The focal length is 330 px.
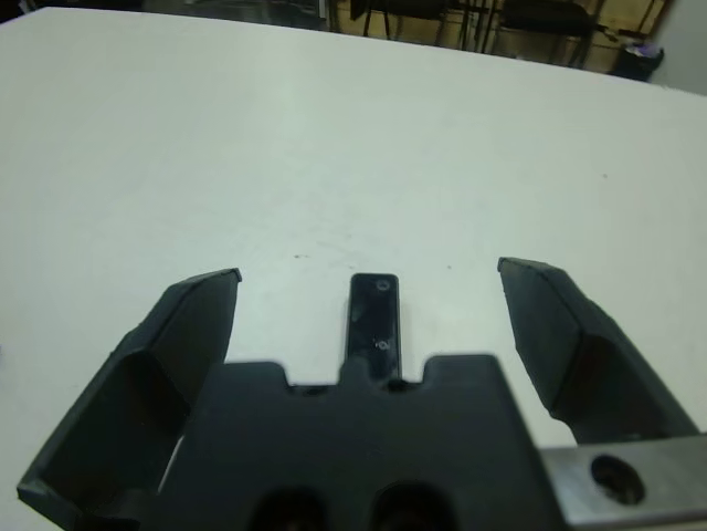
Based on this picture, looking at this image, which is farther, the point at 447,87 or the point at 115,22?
the point at 115,22

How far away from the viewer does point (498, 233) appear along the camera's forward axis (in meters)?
0.221

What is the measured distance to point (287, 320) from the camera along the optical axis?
0.183 meters

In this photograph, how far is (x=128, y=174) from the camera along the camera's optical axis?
0.264 meters

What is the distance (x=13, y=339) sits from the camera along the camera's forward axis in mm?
174

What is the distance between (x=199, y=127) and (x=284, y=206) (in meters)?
0.148

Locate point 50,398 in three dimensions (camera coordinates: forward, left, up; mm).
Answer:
(155, 153, -56)

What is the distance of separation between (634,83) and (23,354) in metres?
0.602

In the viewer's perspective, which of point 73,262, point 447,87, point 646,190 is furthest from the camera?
point 447,87

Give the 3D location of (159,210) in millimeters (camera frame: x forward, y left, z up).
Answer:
(238, 149, 53)

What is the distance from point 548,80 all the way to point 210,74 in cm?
39.2

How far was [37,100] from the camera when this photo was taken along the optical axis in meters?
0.355

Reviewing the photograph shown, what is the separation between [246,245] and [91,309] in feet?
0.308

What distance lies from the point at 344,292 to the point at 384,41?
42.7cm

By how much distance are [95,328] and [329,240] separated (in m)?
0.142

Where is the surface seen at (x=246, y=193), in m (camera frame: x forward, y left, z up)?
(0.250, 0.090, 0.069)

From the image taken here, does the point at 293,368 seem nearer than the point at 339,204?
Yes

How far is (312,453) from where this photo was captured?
47 mm

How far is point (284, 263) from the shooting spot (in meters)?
0.207

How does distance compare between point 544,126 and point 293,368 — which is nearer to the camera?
point 293,368

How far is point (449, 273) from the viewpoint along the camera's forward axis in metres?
0.201

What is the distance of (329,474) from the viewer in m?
0.045

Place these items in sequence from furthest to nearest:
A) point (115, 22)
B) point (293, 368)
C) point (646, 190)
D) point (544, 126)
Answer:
point (115, 22) → point (544, 126) → point (646, 190) → point (293, 368)
